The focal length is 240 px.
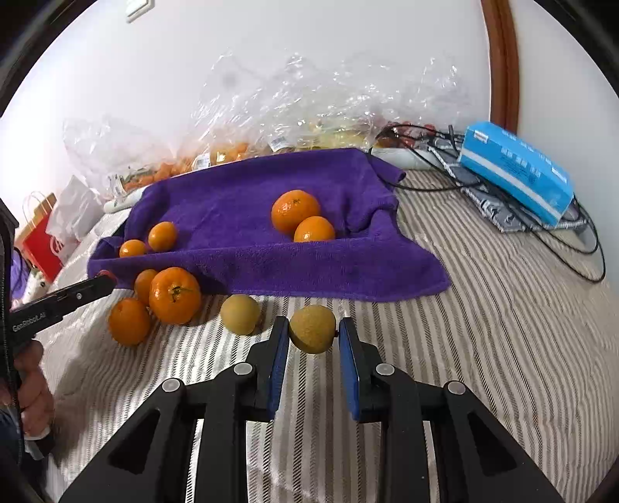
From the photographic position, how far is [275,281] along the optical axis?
170mm

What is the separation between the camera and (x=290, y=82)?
338mm

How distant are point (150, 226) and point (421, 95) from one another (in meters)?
0.489

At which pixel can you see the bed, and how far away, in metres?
(503,329), 0.125 metres

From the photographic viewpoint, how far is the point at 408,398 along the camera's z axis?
0.061 m

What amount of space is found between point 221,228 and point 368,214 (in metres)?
0.158

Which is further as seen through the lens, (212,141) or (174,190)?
(212,141)

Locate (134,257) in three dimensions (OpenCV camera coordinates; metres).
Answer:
(-0.171, -0.005, 0.179)

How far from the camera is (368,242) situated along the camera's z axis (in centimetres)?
14.7

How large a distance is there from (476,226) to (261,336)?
0.228 meters

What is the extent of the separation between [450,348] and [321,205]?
18.6cm

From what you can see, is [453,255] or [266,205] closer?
[453,255]

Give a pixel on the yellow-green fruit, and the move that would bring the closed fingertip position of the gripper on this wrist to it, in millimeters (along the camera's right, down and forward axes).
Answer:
(312, 328), offset (-2, -6, -19)

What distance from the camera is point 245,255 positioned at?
6.34 inches

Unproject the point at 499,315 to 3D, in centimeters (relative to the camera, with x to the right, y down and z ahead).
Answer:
(13.5, 3.8, 13.2)

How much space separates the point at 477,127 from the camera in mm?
204

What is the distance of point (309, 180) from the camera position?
299 millimetres

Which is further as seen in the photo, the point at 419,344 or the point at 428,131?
the point at 428,131

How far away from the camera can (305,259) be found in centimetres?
15.7
